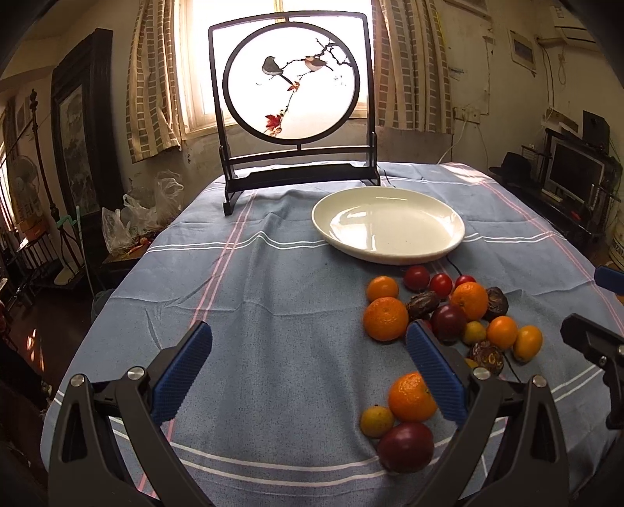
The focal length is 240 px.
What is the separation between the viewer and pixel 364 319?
22.3cm

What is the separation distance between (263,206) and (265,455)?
44.5 centimetres

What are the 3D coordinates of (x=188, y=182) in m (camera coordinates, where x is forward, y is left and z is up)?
(1.228, 0.699, 0.433)

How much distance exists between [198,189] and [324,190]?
993 millimetres

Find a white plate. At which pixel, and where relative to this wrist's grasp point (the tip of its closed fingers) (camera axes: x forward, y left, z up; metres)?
(390, 230), offset (0.247, -0.135, 0.078)

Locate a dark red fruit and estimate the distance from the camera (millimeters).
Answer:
(406, 447), 108 millimeters

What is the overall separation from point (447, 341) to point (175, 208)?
48.54 inches

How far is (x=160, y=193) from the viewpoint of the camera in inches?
39.87

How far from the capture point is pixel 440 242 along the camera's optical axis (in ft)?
1.100

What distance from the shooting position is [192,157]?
1.153 m

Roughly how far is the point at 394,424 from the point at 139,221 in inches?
51.71

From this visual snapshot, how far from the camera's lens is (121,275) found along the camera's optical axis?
930 mm

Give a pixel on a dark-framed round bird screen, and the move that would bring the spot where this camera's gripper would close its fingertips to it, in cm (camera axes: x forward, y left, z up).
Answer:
(293, 84), offset (28.4, 3.3, 40.1)

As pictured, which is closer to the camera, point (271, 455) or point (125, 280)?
point (271, 455)

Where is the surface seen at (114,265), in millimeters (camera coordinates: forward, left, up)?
(896, 954, -45)

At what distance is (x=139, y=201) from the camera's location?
3.944ft

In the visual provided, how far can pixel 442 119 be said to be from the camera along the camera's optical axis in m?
0.868

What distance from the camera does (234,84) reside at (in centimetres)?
39.1

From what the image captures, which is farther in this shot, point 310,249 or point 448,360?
point 310,249

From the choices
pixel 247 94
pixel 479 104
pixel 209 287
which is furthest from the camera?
pixel 479 104
